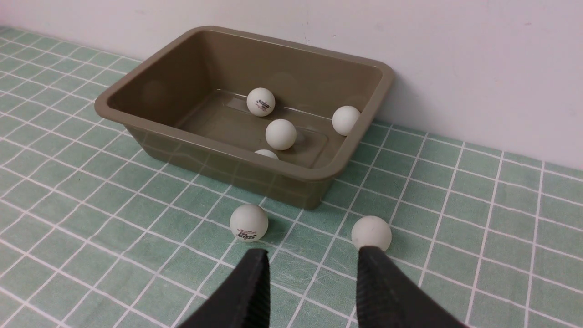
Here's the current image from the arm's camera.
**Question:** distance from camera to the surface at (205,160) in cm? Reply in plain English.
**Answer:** As far as I can tell, the surface at (205,160) is 47cm from the camera.

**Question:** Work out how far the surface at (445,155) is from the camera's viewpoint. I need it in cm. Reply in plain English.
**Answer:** Looking through the camera, the surface at (445,155) is about 54cm away.

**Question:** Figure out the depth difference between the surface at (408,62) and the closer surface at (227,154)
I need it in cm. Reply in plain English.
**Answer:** The surface at (408,62) is more remote from the camera than the surface at (227,154) by 10cm.

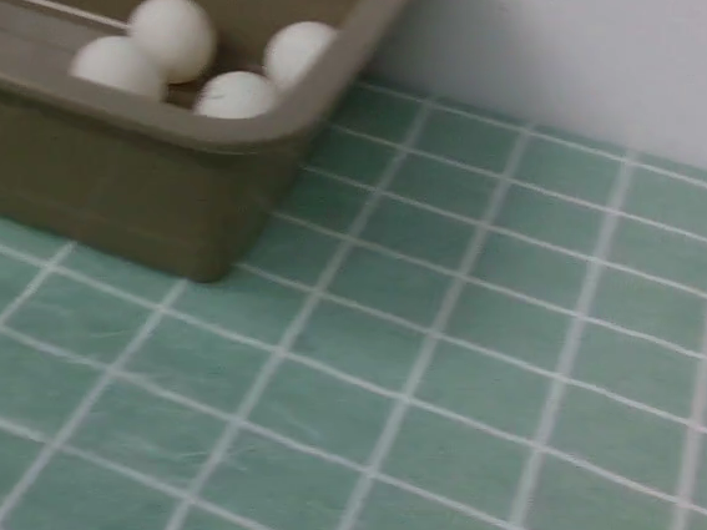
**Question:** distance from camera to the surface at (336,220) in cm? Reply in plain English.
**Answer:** As far as I can tell, the surface at (336,220) is 48cm from the camera.

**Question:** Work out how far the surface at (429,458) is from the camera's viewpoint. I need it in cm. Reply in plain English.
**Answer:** Looking through the camera, the surface at (429,458) is about 38cm away.

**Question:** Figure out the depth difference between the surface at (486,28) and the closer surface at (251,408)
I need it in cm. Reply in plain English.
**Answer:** The surface at (486,28) is more remote from the camera than the surface at (251,408) by 17cm.

